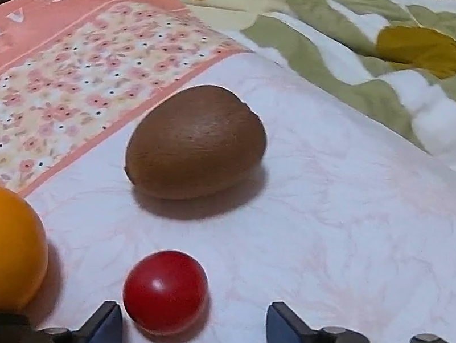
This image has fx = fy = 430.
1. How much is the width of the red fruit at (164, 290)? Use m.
approx. 0.031 m
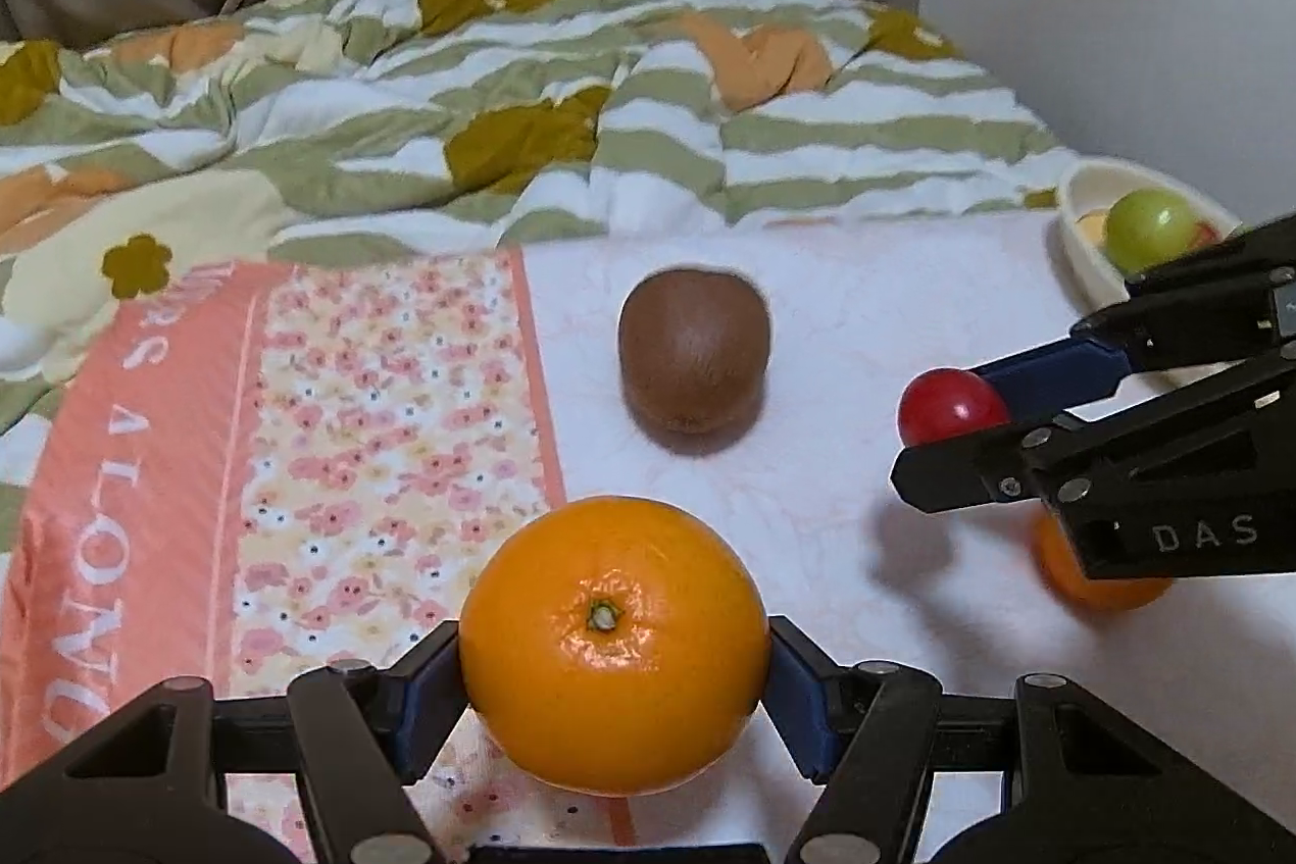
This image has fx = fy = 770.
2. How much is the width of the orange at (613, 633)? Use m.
approx. 0.053 m
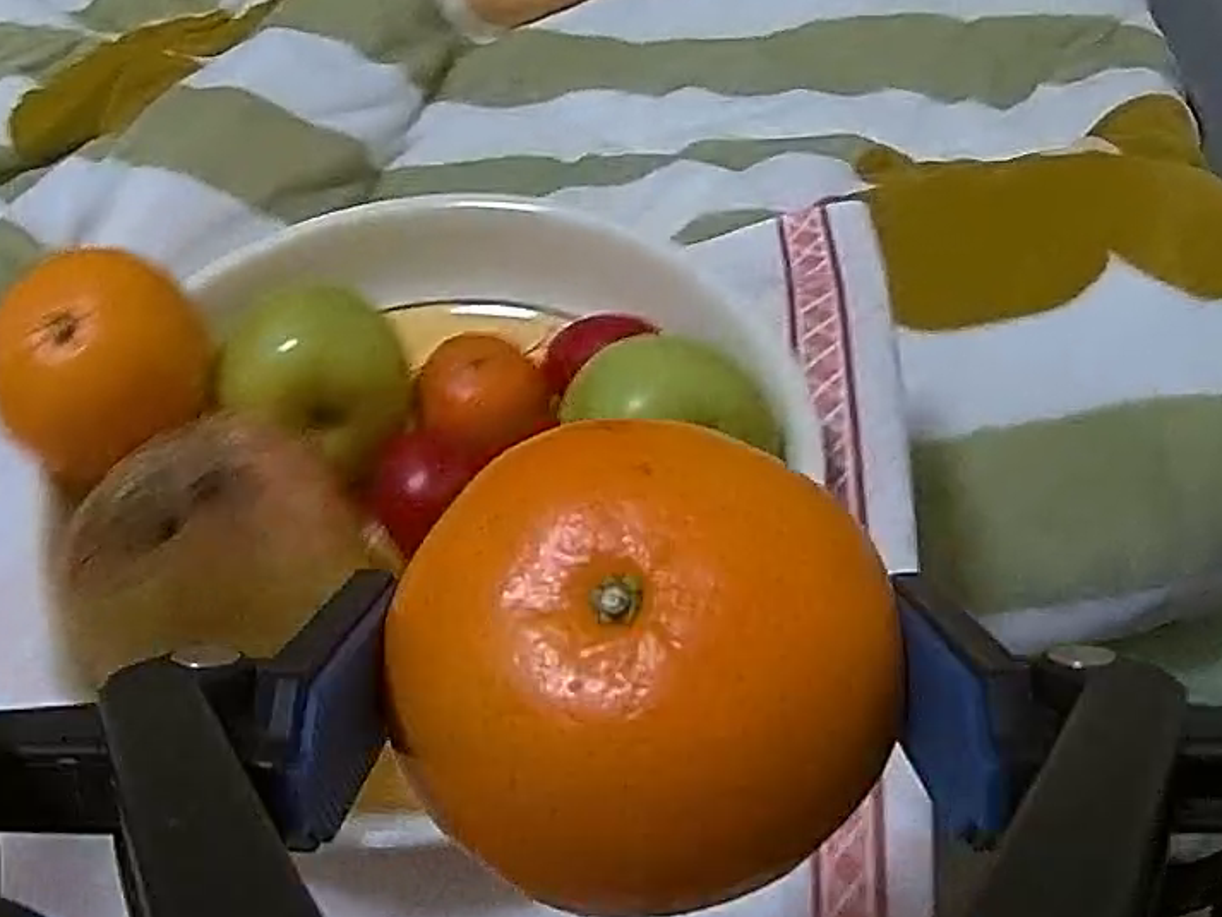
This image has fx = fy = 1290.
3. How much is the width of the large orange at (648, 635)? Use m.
approx. 0.047 m
